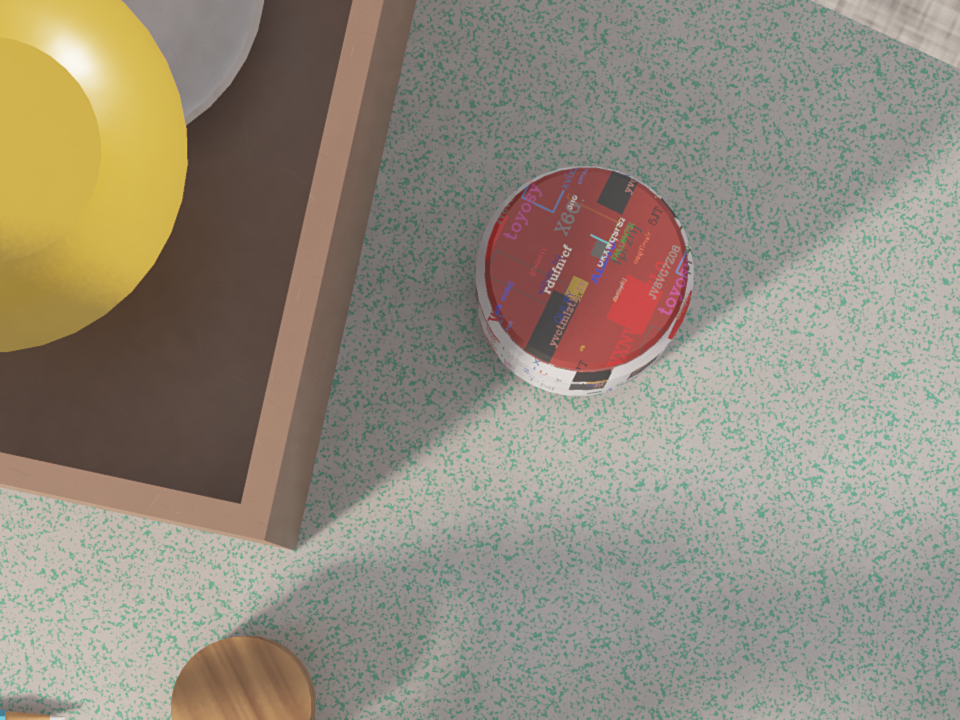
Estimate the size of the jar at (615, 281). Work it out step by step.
True size ≈ 8.2 cm
Edge pixels: (476, 281), (692, 281)
Apparent size = 692 - 476 = 216 px
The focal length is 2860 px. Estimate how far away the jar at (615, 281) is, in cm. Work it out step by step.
Depth = focal length · true size / apparent size = 2860 · 8.2 / 216 = 108.6 cm
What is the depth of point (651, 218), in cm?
107.2
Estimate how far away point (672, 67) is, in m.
1.172
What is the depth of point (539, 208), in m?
1.072
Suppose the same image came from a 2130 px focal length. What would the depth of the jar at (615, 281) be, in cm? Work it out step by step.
Depth = focal length · true size / apparent size = 2130 · 8.2 / 216 = 80.9 cm
